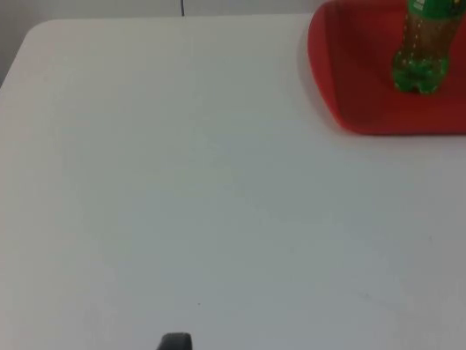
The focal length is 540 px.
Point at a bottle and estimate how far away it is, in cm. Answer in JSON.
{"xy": [425, 53], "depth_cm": 57.4}
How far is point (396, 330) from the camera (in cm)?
42.9
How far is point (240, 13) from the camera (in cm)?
73.8
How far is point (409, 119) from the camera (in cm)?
58.1
